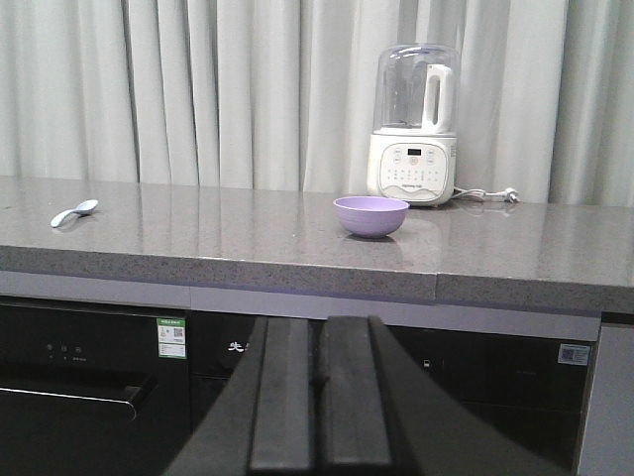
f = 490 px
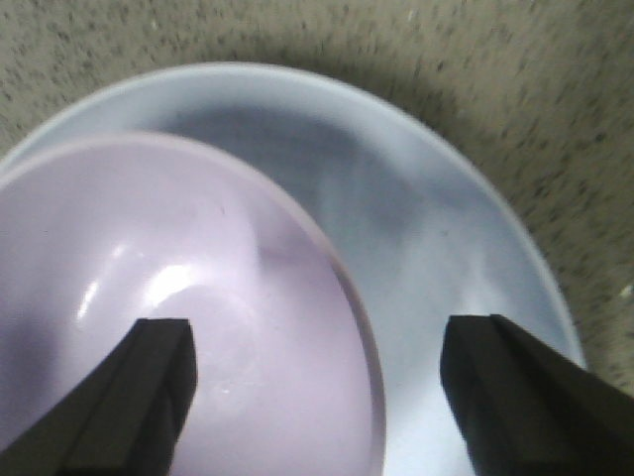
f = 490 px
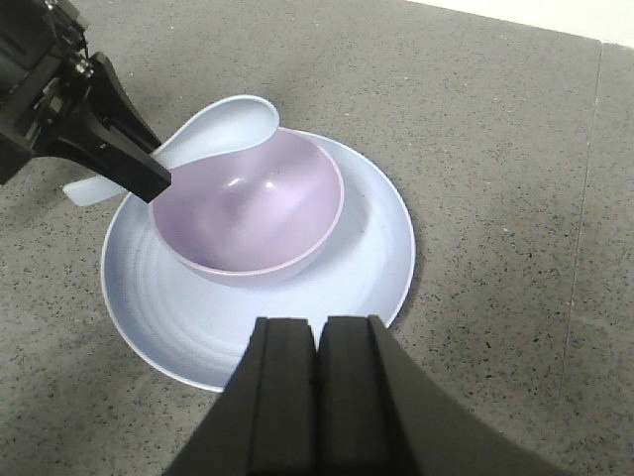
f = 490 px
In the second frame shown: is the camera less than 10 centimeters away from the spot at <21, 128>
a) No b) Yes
a)
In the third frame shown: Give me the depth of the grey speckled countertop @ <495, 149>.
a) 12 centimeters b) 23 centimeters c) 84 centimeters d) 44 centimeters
d)
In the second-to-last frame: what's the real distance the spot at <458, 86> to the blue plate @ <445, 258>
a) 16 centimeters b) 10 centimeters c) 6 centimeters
c)
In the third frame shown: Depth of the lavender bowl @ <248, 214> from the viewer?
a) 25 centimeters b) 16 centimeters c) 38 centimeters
c)
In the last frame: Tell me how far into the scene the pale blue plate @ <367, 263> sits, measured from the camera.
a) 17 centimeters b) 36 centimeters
b)
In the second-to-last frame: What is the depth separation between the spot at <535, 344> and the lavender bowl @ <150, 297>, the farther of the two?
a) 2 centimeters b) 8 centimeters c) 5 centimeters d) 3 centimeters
b)
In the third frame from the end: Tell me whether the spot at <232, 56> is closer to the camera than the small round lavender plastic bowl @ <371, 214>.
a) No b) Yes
a)
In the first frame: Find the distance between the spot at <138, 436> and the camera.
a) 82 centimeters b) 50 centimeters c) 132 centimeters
a)
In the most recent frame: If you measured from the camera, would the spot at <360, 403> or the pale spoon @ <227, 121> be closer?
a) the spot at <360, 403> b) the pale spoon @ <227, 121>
a)
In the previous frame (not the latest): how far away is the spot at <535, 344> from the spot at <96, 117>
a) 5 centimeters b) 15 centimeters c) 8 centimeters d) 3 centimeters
b)
